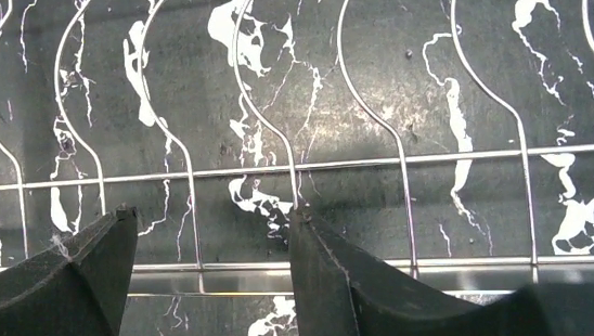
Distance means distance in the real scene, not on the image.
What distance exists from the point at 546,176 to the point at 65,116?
226mm

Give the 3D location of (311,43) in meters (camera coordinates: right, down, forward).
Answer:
(0.006, -0.057, 0.217)

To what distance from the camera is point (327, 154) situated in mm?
218

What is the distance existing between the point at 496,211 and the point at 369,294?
15.0 cm

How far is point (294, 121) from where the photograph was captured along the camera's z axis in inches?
8.62

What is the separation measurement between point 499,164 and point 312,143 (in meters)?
0.079

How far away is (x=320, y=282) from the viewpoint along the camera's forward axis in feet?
0.327

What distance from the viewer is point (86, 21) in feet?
0.748

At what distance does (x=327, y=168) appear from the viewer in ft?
0.716

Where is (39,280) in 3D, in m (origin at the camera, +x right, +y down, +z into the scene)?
(-0.046, 0.020, 0.079)

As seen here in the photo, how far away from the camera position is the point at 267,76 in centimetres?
22.0

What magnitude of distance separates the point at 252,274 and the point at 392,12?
0.135 metres

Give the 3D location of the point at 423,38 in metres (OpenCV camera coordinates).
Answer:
(0.054, -0.056, 0.212)

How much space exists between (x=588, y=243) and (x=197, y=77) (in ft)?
0.599

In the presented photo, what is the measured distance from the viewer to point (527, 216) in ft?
0.690

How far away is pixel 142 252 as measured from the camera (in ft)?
0.751

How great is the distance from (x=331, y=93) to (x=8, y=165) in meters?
0.175

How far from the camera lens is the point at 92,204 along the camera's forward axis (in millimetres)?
231
